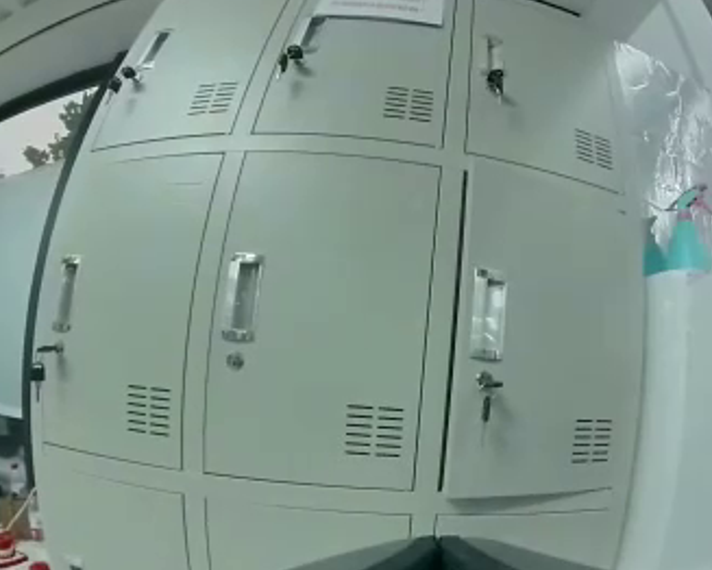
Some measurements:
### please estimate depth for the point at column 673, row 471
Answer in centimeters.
The point at column 673, row 471 appears at a camera distance of 26.5cm.

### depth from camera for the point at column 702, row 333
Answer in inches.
The estimated depth of the point at column 702, row 333 from the camera is 12.1in.

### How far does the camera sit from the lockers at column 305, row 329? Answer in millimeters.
The estimated depth of the lockers at column 305, row 329 from the camera is 404mm.

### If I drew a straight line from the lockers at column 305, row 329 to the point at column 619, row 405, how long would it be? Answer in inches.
distance from the lockers at column 305, row 329 to the point at column 619, row 405 is roughly 17.2in

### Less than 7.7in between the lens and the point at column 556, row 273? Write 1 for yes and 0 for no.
0

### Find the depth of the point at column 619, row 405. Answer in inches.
The range from the camera to the point at column 619, row 405 is 13.4in.

